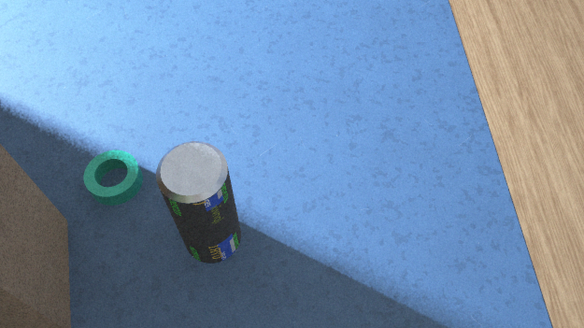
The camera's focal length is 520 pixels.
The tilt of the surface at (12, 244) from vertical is 0°.
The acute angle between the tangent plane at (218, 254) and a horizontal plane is 90°.
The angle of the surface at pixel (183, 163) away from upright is 90°.
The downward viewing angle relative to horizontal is 60°.
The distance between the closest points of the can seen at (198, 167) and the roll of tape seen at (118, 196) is 67 mm.
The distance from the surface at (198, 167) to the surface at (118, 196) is 159 mm.
